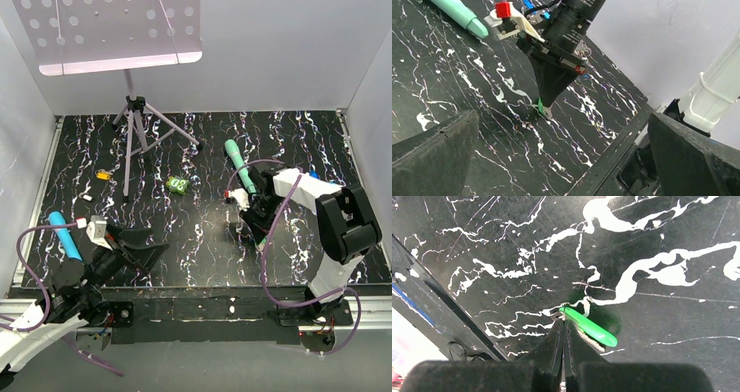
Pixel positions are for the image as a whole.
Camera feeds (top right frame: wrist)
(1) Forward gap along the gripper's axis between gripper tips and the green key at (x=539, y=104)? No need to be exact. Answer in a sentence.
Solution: The along-axis distance from the fingertips to the green key at (x=539, y=104) works out to 9 inches.
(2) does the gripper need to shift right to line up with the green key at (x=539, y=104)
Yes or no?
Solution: No.
